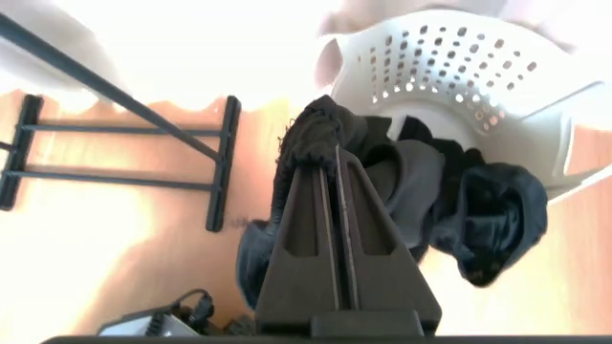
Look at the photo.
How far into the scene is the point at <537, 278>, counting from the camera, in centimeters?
about 71.4cm

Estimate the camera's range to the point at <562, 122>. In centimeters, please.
about 50.6cm

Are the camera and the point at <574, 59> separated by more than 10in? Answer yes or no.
yes

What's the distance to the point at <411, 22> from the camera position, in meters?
about 0.582m

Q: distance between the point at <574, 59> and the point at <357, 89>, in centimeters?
about 36.7cm

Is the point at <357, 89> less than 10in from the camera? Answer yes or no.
no

